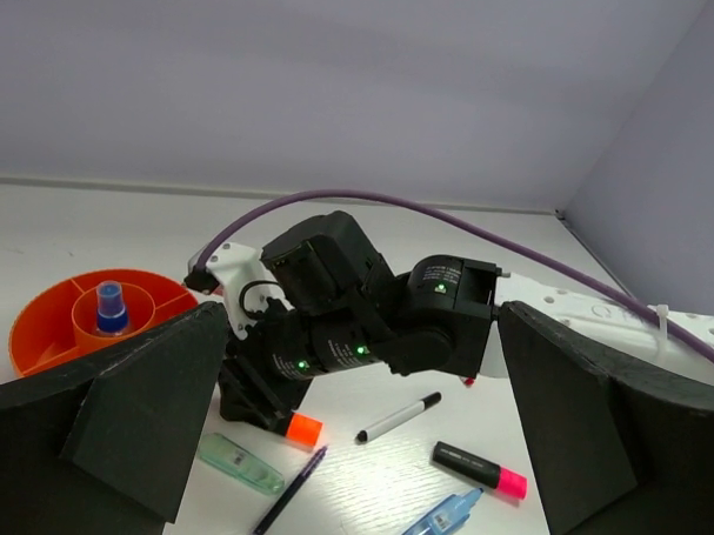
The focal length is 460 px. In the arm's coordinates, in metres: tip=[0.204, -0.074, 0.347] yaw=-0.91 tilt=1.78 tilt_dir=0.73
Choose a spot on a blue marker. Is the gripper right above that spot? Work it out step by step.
Blue marker: at (451, 514)
Going straight down, the gripper lands: below the image
Error right in the image ≈ 0.179 m
Error up in the image ≈ 0.088 m
Image right, in the arm's axes = (cos(yaw), sin(yaw)) = (cos(-0.91), sin(-0.91)) = (0.614, -0.790)
Image up, in the arm's axes = (-sin(yaw), cos(yaw)) = (0.790, 0.614)
Move = error right · image right + error up · image up = 0.179 · (0.614, -0.790) + 0.088 · (0.790, 0.614) = (0.179, -0.087) m
New position = tip + move = (0.204, -0.074) + (0.179, -0.087) = (0.383, -0.161) m
Distance to move = √(0.179² + (-0.087)²) = 0.199 m
Lined up (within 0.02 m)? 0.199 ≥ 0.02, so no
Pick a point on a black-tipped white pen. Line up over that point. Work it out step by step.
Black-tipped white pen: at (401, 416)
Going straight down, the gripper lands: below the image
Error right in the image ≈ 0.134 m
Error up in the image ≈ 0.191 m
Image right, in the arm's axes = (cos(yaw), sin(yaw)) = (cos(-0.91), sin(-0.91)) = (0.614, -0.790)
Image up, in the arm's axes = (-sin(yaw), cos(yaw)) = (0.790, 0.614)
Move = error right · image right + error up · image up = 0.134 · (0.614, -0.790) + 0.191 · (0.790, 0.614) = (0.233, 0.011) m
New position = tip + move = (0.204, -0.074) + (0.233, 0.011) = (0.437, -0.063) m
Distance to move = √(0.233² + 0.011²) = 0.233 m
Lined up before the move (within 0.02 m)? 0.233 ≥ 0.02, so no
